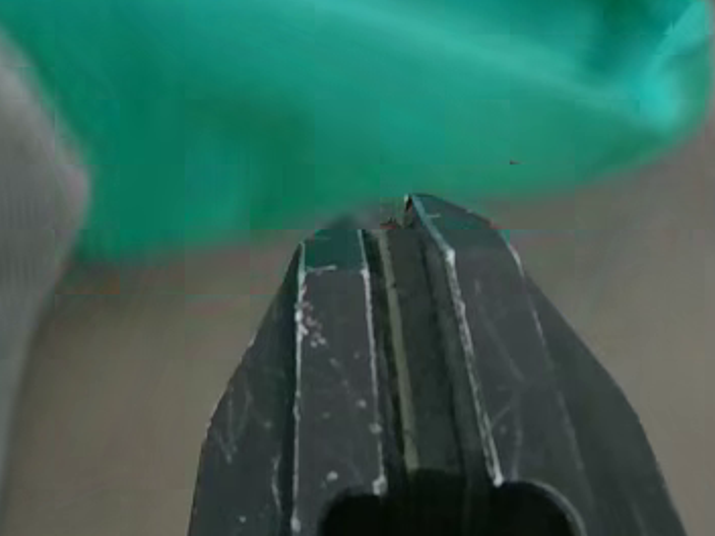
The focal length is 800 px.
Looking at this photo, what's the depth of pixel [332, 380]?
Options: 4.1 centimetres | 6.3 centimetres | 2.6 centimetres
6.3 centimetres
When you look at this picture and think about how far things are from the camera, which would you say is nearer, pixel [153, 309] or pixel [254, 352]?
Options: pixel [254, 352] | pixel [153, 309]
pixel [254, 352]
Now find how far pixel [441, 384] is from pixel [301, 254].
Options: 7.7 centimetres | 3.1 centimetres | 4.9 centimetres | 1.9 centimetres
1.9 centimetres
From this vantage point, how far off is pixel [301, 254]?
Options: 3.4 centimetres | 7.5 centimetres
7.5 centimetres
What depth would a depth sensor at the camera report for pixel [352, 311]?
Options: 6.8 centimetres | 13.2 centimetres
6.8 centimetres
Based on this photo, what's the distance between pixel [254, 352] and pixel [153, 309]?
Options: 7.1 centimetres | 14.6 centimetres | 61.4 centimetres | 29.9 centimetres
7.1 centimetres
